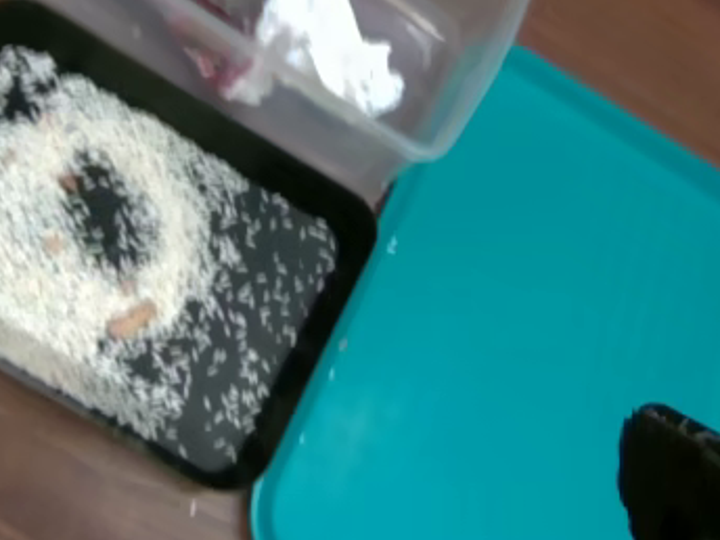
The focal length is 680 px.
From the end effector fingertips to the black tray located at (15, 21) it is 388 mm.
